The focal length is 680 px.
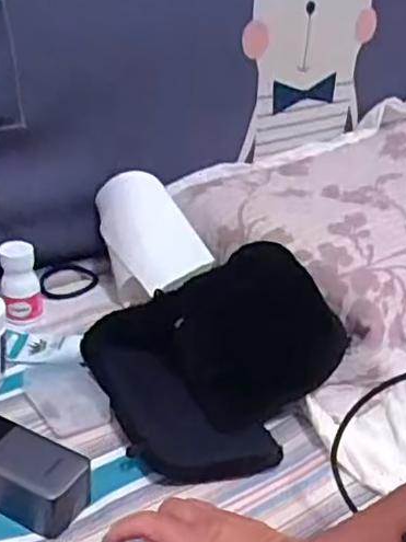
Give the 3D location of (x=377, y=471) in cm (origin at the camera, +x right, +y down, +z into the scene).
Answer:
(15.4, 17.6, 57.6)

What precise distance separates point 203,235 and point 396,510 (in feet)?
1.54

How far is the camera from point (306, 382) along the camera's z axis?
2.014 ft

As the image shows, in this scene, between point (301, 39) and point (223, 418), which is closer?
point (223, 418)

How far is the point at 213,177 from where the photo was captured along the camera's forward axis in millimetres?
924

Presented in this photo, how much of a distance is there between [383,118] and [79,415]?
2.364 ft

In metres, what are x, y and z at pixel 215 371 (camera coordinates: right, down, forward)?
(0.011, 0.093, 0.620)

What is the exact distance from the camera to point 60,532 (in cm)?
51.1

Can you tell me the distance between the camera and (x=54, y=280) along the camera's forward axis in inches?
34.32

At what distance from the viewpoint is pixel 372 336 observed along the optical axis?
2.078 ft

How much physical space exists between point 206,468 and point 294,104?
2.051 ft

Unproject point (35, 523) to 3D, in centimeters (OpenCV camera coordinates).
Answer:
(-13.4, 20.0, 51.5)

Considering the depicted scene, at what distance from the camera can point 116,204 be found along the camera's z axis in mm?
820

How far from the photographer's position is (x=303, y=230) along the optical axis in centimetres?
74.6

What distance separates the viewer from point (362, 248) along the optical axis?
714 millimetres

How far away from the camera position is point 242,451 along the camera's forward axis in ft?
1.89

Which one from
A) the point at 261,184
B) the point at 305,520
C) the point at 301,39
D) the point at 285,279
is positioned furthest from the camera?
the point at 301,39

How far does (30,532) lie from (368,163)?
0.70m

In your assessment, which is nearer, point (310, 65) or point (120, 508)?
point (120, 508)

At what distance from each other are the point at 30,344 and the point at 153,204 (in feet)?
0.74

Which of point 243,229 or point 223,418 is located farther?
point 243,229

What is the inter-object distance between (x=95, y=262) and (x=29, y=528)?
41.6 cm

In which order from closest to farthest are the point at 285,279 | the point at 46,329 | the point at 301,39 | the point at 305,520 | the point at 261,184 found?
the point at 305,520 < the point at 285,279 < the point at 46,329 < the point at 261,184 < the point at 301,39
